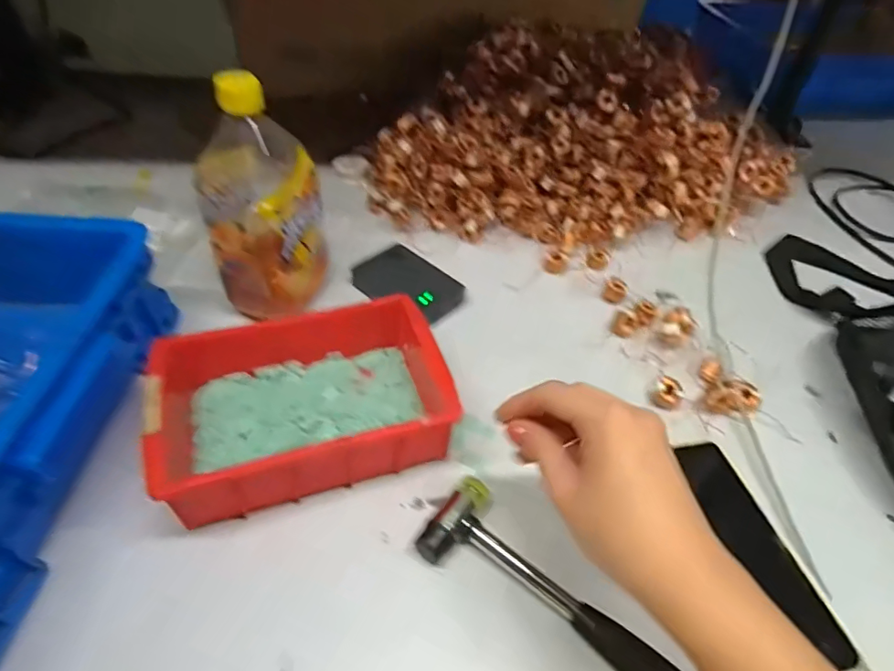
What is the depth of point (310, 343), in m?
0.354
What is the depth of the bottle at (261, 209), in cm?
43.1
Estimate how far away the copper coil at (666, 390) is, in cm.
44.0
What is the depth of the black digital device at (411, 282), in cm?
51.6
